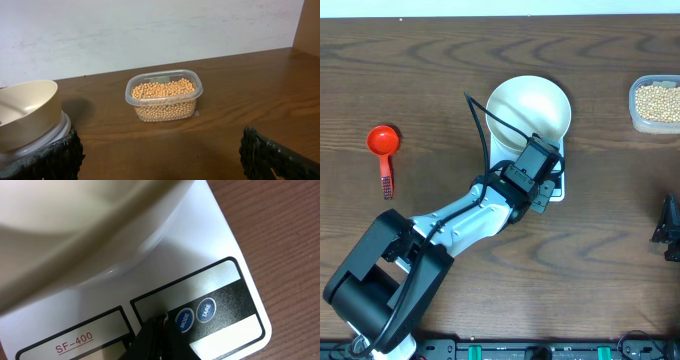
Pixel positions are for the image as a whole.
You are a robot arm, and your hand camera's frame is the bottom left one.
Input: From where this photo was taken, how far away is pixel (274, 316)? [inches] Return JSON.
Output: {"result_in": 4.5}
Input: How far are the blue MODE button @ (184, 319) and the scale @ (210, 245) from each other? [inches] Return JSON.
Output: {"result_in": 1.8}
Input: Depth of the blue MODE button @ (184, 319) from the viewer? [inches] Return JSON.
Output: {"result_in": 3.8}
